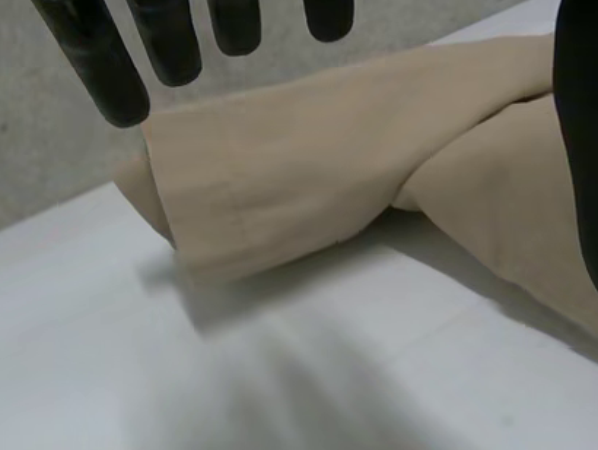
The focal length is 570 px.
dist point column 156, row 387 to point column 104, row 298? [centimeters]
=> 13.6 cm
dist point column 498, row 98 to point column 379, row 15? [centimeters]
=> 53.5 cm
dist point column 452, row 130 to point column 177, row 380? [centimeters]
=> 21.2 cm
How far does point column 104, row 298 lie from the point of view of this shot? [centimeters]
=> 45.3 cm
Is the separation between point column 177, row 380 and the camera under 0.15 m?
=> no
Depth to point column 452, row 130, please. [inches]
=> 11.7 in
